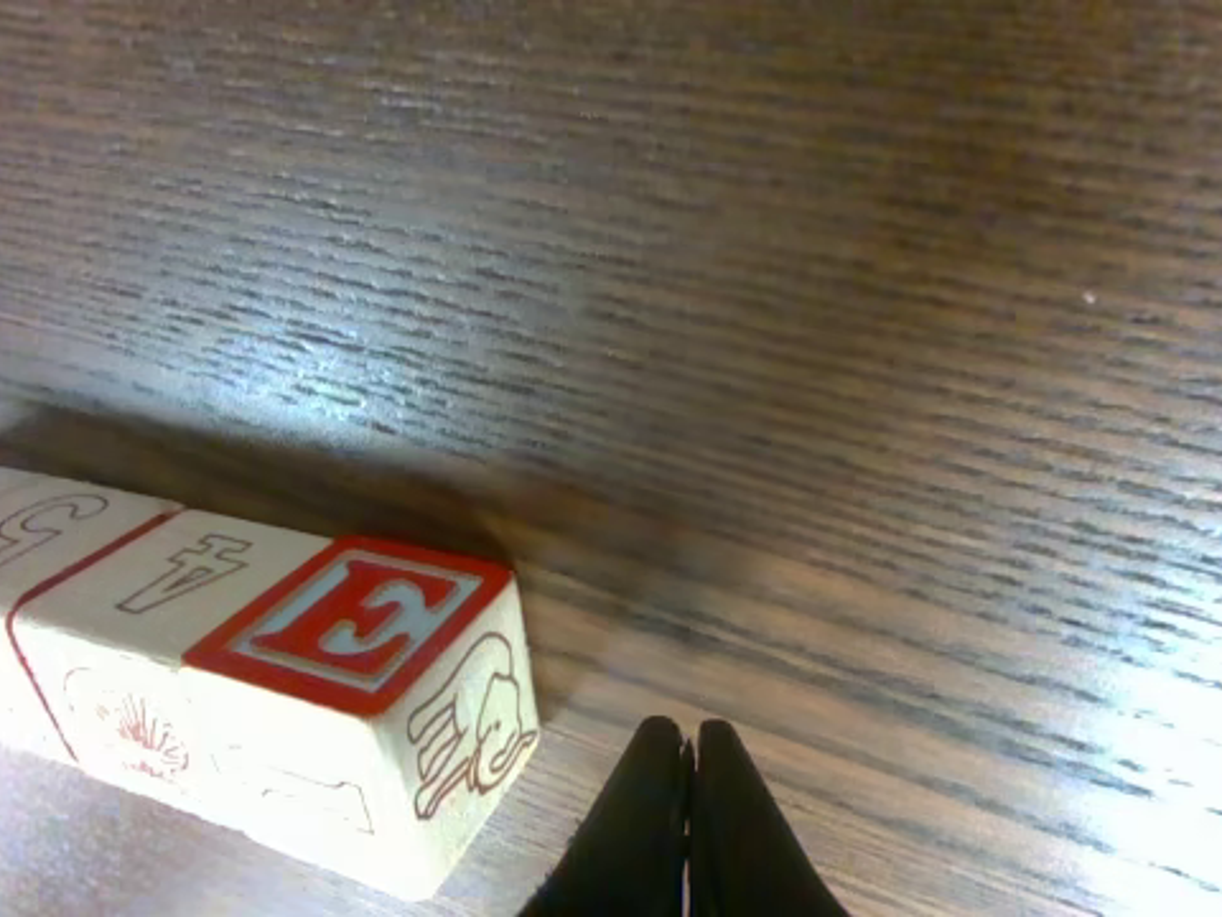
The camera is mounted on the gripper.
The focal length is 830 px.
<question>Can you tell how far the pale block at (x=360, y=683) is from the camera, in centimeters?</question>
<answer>approximately 9 cm</answer>
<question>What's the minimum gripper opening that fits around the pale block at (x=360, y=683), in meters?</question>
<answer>approximately 0.05 m</answer>
